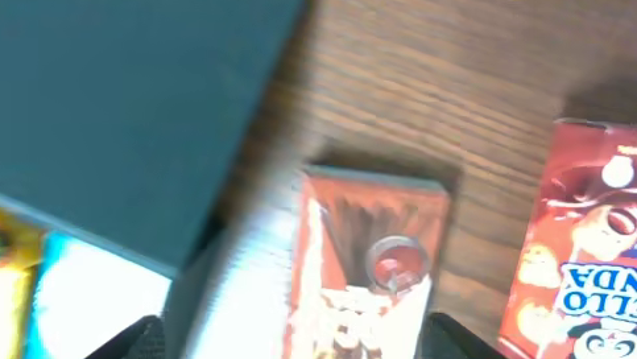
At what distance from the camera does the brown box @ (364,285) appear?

23.2 centimeters

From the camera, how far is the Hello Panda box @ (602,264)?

20.3 centimeters

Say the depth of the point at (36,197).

17.2 centimeters

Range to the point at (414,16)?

22.4 centimeters

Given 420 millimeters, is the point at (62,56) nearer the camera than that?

yes

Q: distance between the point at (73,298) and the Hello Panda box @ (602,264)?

26.4 centimeters

